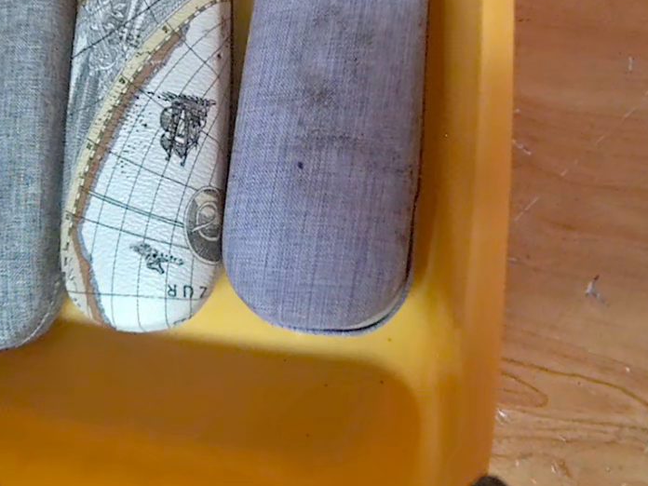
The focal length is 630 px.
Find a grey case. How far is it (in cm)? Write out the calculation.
Location: (324, 168)
Opposite edges: (241, 88), (421, 105)
Apparent size = √((421 - 241)² + (105 - 88)²) = 181 px
Actual size ≈ 5.9 cm
Depth = focal length × actual size / apparent size = 630 × 5.9 / 181 = 20.5 cm
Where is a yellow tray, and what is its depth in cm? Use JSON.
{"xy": [231, 471], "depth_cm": 21.0}
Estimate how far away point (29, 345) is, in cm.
24.5
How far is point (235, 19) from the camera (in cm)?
25.2
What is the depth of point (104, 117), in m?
0.219
